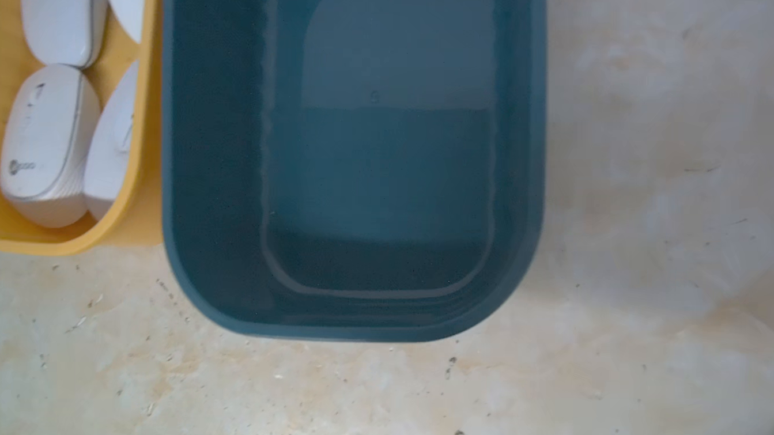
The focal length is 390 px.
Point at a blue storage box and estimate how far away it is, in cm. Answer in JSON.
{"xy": [355, 65], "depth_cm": 21.8}
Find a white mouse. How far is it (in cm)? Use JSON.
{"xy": [63, 0], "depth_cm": 23.3}
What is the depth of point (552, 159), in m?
0.199
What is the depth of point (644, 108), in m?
0.190
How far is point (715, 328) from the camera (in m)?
0.182
